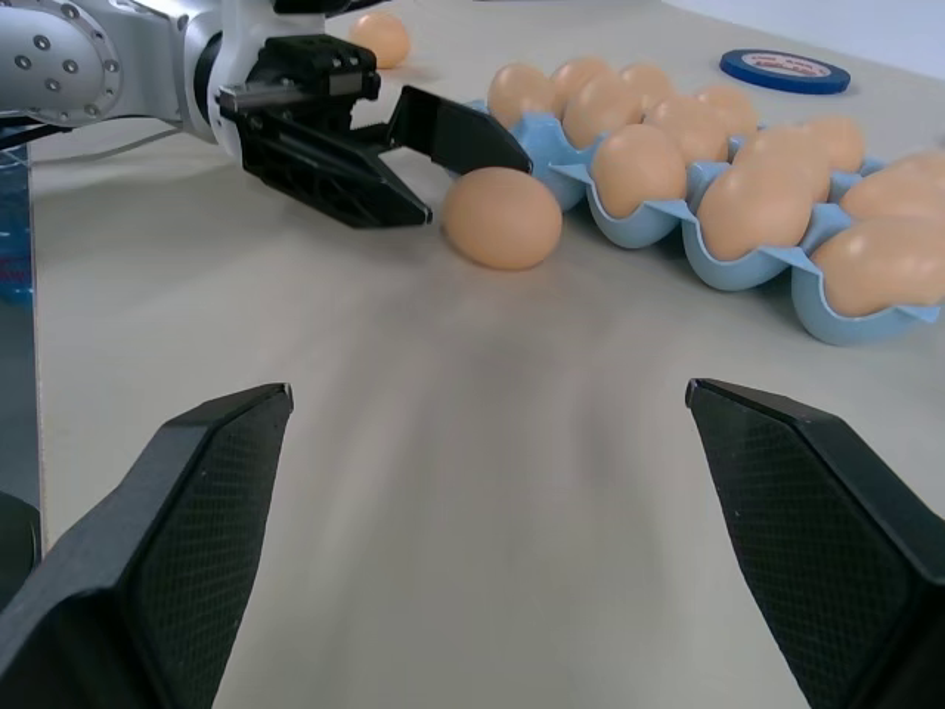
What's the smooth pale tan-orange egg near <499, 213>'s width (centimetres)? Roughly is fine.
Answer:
About 5 cm.
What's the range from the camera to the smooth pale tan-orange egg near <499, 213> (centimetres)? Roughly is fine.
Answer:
About 23 cm.
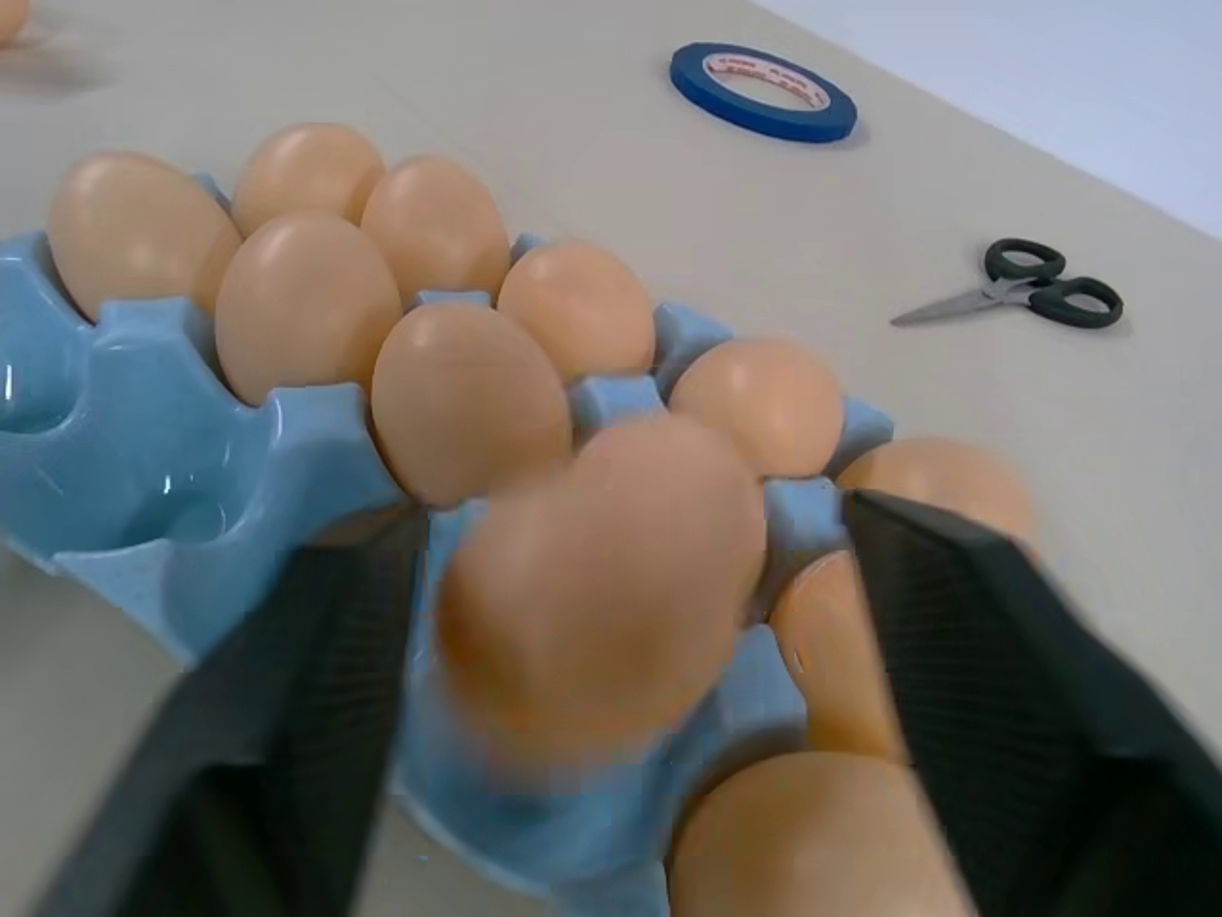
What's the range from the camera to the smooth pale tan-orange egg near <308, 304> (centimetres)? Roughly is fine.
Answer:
About 16 cm.
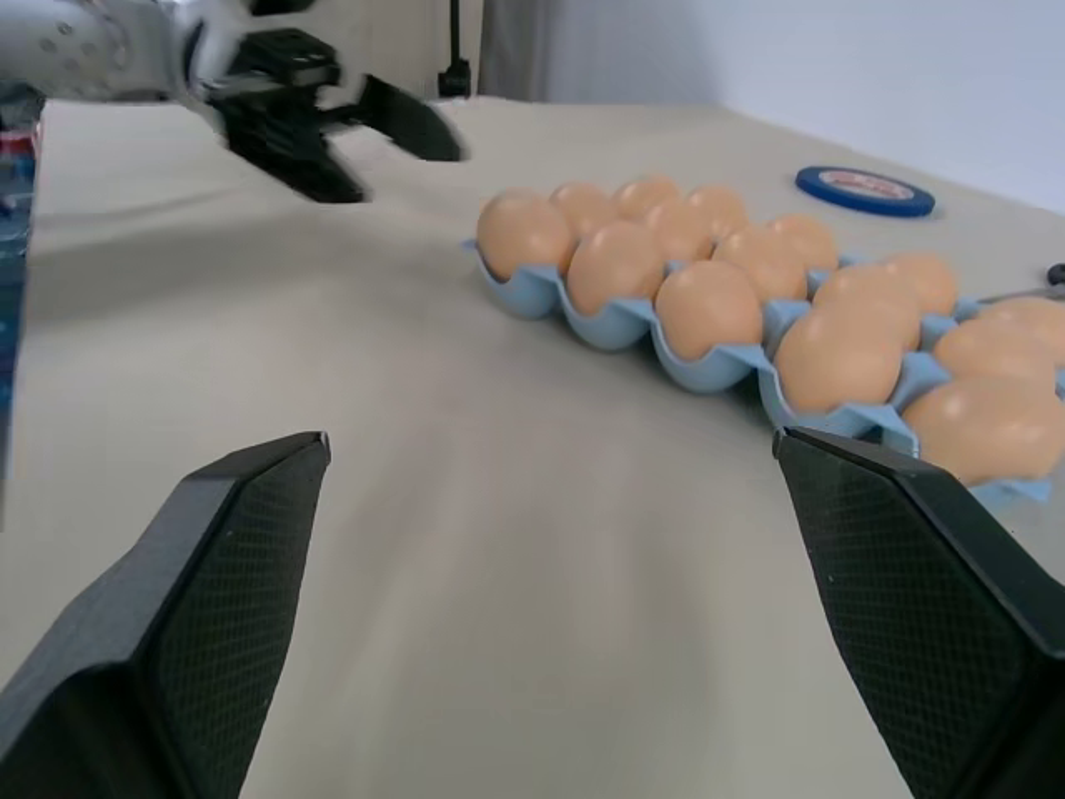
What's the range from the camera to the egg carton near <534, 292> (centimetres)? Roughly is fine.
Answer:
About 29 cm.
